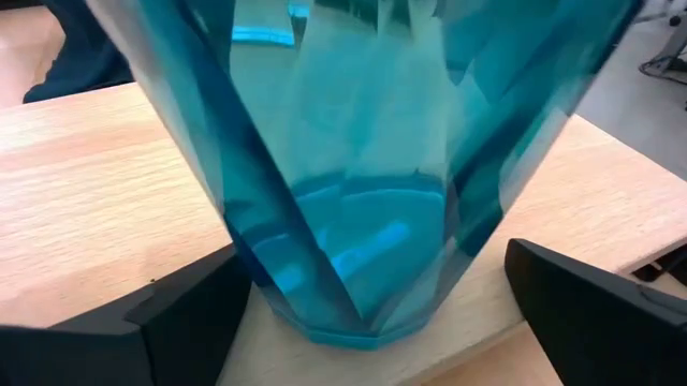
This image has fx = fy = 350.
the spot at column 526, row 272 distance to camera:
95mm
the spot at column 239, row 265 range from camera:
95mm
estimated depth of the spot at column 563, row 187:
142mm
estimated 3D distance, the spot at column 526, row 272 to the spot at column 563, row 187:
67mm
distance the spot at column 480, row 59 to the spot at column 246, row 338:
86mm
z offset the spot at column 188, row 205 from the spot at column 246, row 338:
29mm
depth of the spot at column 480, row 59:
49mm
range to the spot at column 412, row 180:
60mm
